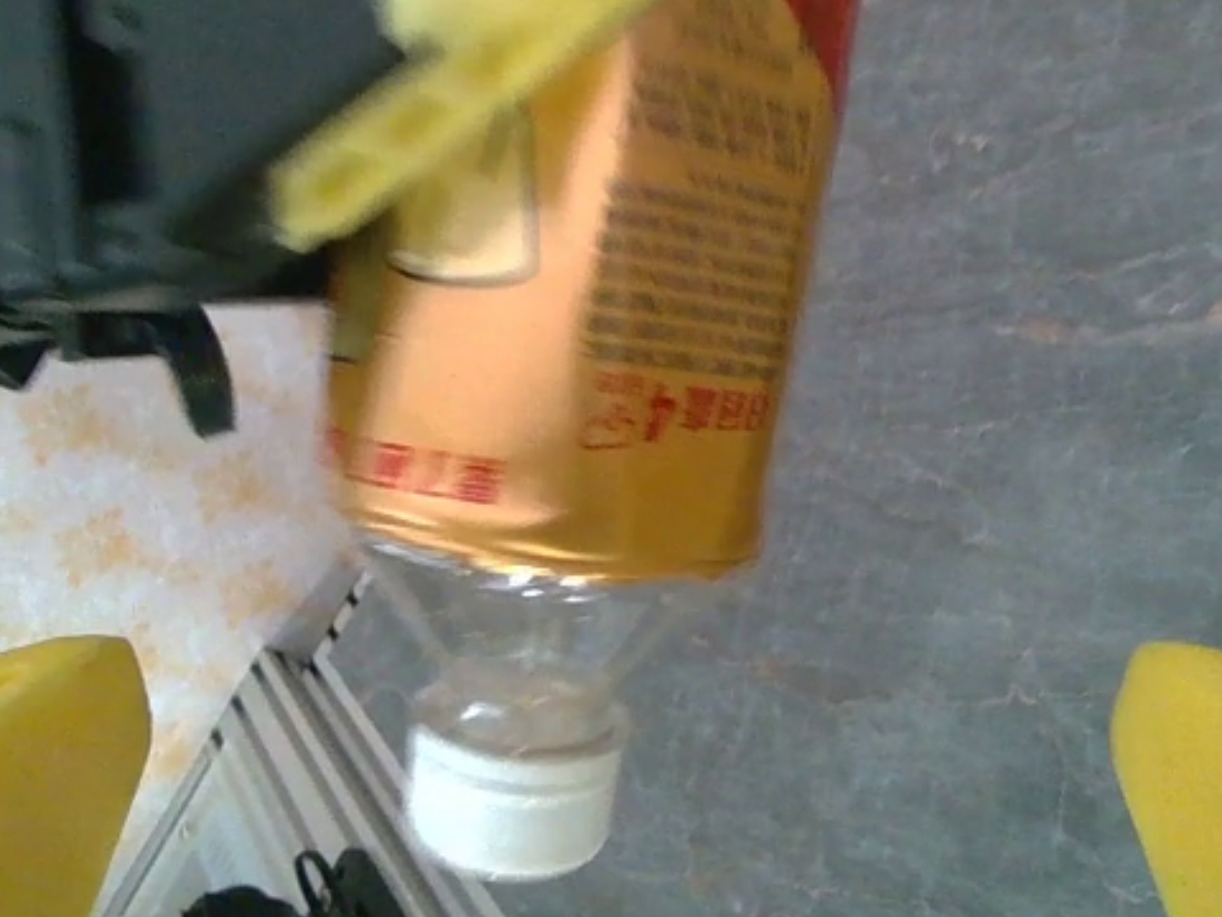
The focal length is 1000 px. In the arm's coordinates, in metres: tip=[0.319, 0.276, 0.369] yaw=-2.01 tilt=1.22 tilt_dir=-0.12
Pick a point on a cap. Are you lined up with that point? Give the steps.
Cap: at (518, 793)
Going straight down, the gripper lands: right of the picture
Error right in the picture ≈ -0.044 m
Error up in the picture ≈ 0.002 m
Picture right, in the arm's axes = (cos(yaw), sin(yaw)) = (cos(-2.01), sin(-2.01)) = (-0.425, -0.905)
Picture up, in the arm's axes = (-sin(yaw), cos(yaw)) = (0.905, -0.425)
Move = error right × picture right + error up × picture up = -0.044 × (-0.425, -0.905) + 0.002 × (0.905, -0.425) = (0.021, 0.039) m
Goal = tip + move = (0.319, 0.276) + (0.021, 0.039) = (0.340, 0.315) m
Length of the move = √(0.021² + 0.039²) = 0.044 m
Lined up (within 0.02 m)? 0.044 ≥ 0.02, so no
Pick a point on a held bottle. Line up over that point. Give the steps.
Held bottle: at (619, 220)
Going straight down, the gripper lands: right of the picture
Error right in the picture ≈ 0.006 m (as if seen from straight overhead; perspective puts the point's pixel left of the landing spot)
Error up in the picture ≈ 0.050 m
Picture right, in the arm's axes = (cos(yaw), sin(yaw)) = (cos(-2.01), sin(-2.01)) = (-0.425, -0.905)
Picture up, in the arm's axes = (-sin(yaw), cos(yaw)) = (0.905, -0.425)
Move = error right × picture right + error up × picture up = 0.006 × (-0.425, -0.905) + 0.050 × (0.905, -0.425) = (0.043, -0.027) m
Goal = tip + move = (0.319, 0.276) + (0.043, -0.027) = (0.362, 0.249) m
Length of the move = √(0.043² + (-0.027)²) = 0.051 m
Lined up before moving (within 0.02 m)? 0.051 ≥ 0.02, so no
